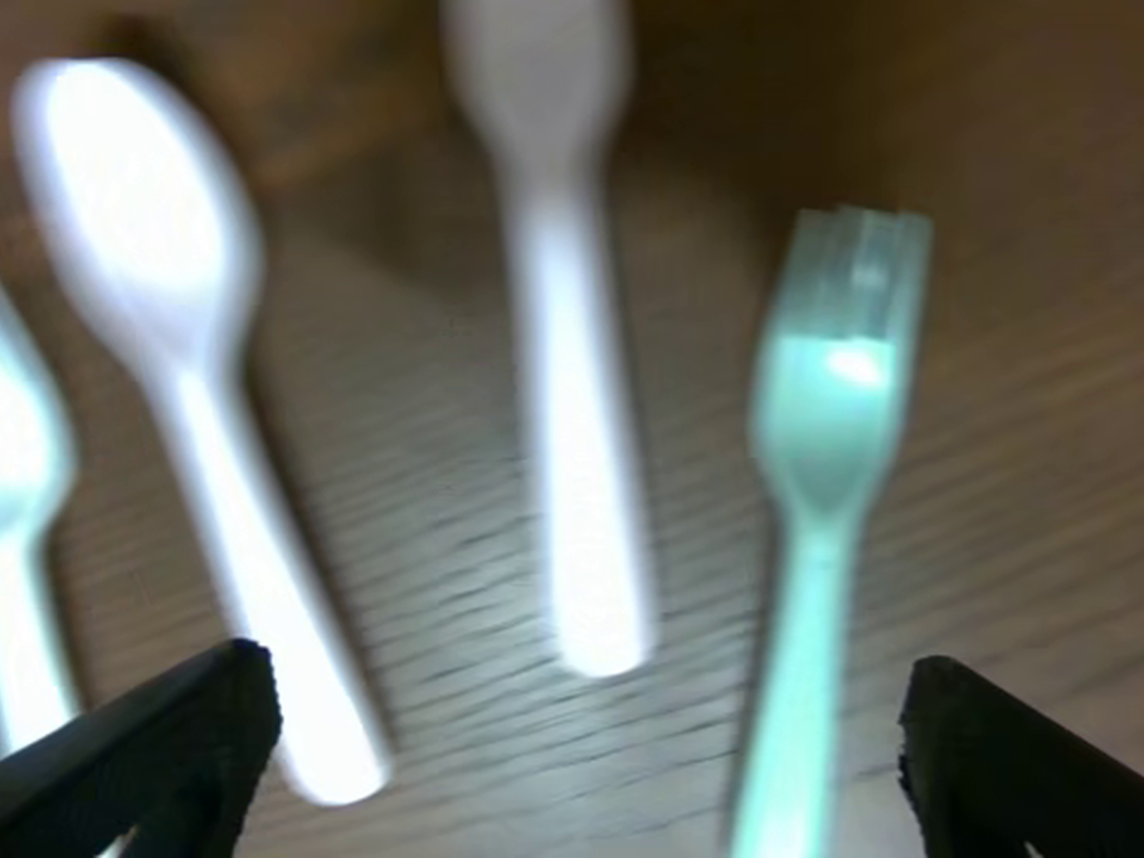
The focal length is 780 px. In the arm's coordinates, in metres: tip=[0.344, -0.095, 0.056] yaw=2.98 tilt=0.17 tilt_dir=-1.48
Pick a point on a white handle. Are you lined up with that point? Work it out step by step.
White handle: at (334, 754)
Where the gripper would land: (599, 513)
Error right in the image ≈ -0.062 m
Error up in the image ≈ -0.063 m
Image right, in the arm's axes = (cos(yaw), sin(yaw)) = (cos(2.98), sin(2.98)) = (-0.987, 0.161)
Image up, in the arm's axes = (-sin(yaw), cos(yaw)) = (-0.161, -0.987)
Move = error right × image right + error up × image up = -0.062 × (-0.987, 0.161) + (-0.063) × (-0.161, -0.987) = (0.071, 0.052) m
New position = tip + move = (0.344, -0.095) + (0.071, 0.052) = (0.415, -0.043) m
Length of the move = √(0.071² + 0.052²) = 0.088 m
Lined up (within 0.02 m)? 0.088 ≥ 0.02, so no
